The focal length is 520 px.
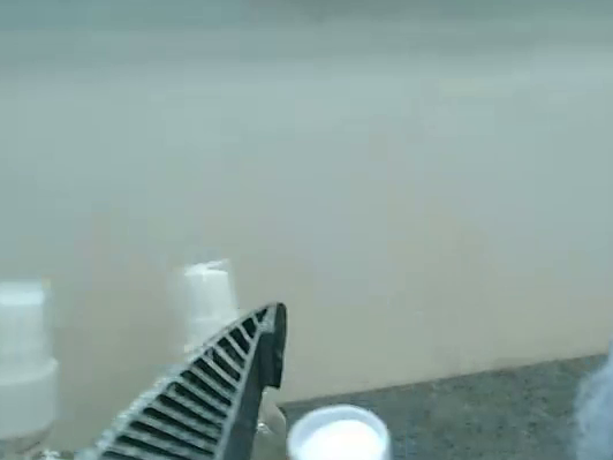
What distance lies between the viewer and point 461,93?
0.968ft

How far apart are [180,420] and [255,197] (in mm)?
209

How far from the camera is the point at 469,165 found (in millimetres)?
310

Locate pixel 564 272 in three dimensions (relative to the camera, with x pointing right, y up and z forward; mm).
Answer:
(172, -29, 344)

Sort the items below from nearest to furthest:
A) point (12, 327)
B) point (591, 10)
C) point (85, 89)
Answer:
point (12, 327)
point (85, 89)
point (591, 10)

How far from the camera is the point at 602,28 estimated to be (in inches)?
11.51

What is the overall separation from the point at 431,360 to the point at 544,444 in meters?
0.08

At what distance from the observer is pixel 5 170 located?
265mm

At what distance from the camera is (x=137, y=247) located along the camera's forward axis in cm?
28.9

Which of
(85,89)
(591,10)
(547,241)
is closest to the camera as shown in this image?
(85,89)

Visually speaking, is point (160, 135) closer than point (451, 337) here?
Yes

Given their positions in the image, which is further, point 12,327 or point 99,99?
point 99,99

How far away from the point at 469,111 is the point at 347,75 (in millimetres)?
77

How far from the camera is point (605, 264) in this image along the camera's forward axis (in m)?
0.35

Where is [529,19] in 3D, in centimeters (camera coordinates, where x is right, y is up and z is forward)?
(12.4, 11.8, 28.3)

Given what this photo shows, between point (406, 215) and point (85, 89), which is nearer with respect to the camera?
point (85, 89)

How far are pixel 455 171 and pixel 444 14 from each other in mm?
89

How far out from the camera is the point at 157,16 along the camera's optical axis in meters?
0.25

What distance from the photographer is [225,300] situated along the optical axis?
0.16 meters

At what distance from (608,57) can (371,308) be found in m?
0.21

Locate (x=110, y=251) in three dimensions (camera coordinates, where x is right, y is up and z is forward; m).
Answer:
(-0.106, -0.012, 0.287)

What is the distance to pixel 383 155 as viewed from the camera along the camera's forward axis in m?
0.30

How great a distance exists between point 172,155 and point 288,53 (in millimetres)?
81
